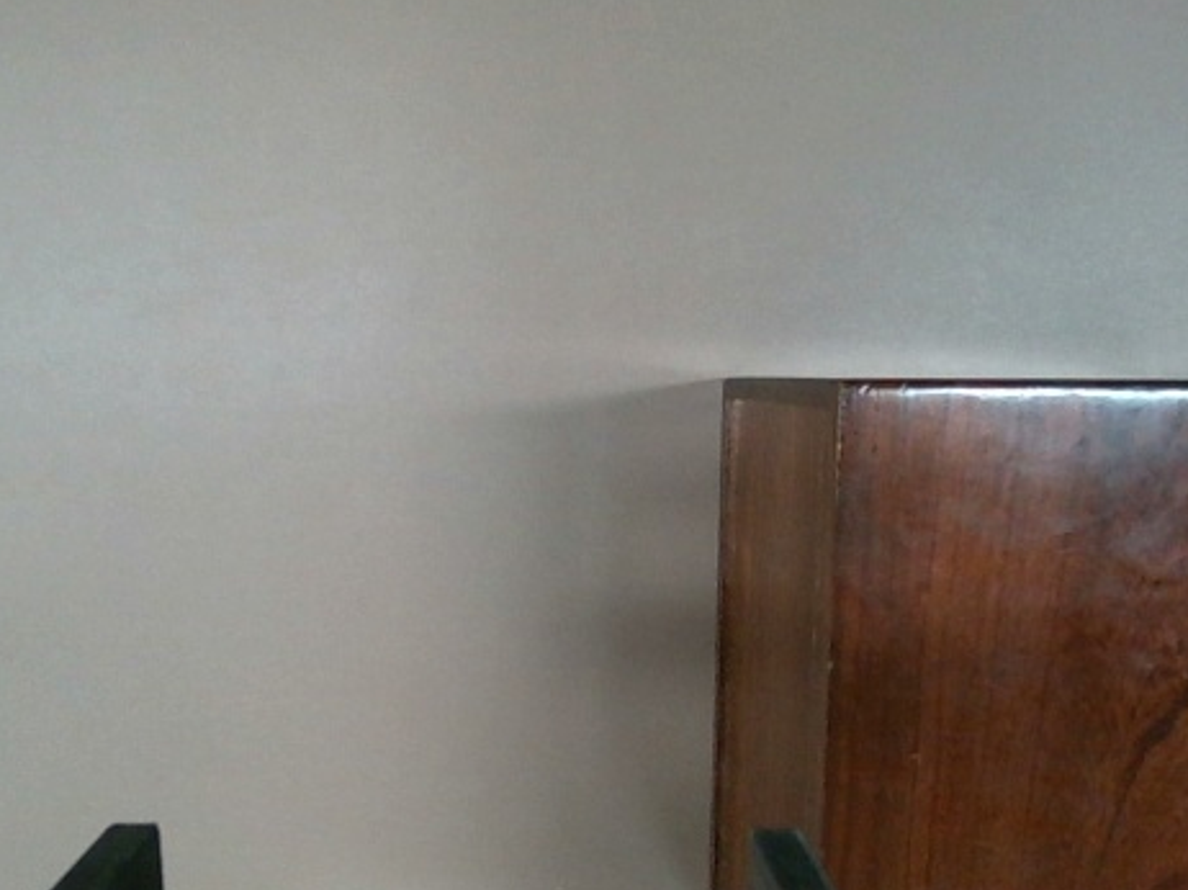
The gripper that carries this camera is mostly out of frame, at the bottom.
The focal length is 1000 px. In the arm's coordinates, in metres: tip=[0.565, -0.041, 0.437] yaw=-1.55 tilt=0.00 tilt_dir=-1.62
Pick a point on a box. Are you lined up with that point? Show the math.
Box: at (1076, 700)
Going straight down, the gripper lands at: (497, 543)
Error right in the picture ~ 0.236 m
Error up in the picture ~ -0.042 m
Picture right, in the arm's axes = (cos(yaw), sin(yaw)) = (cos(-1.55), sin(-1.55)) = (0.021, -1.000)
Picture up, in the arm's axes = (-sin(yaw), cos(yaw)) = (1.000, 0.021)
Move = error right * picture right + error up * picture up = 0.236 * (0.021, -1.000) + (-0.042) * (1.000, 0.021) = (-0.037, -0.237) m
New position = tip + move = (0.565, -0.041) + (-0.037, -0.237) = (0.528, -0.278) m
Distance to move = sqrt((-0.037)**2 + (-0.237)**2) = 0.240 m
Lined up (within 0.02 m)? 0.240 >= 0.02, so no
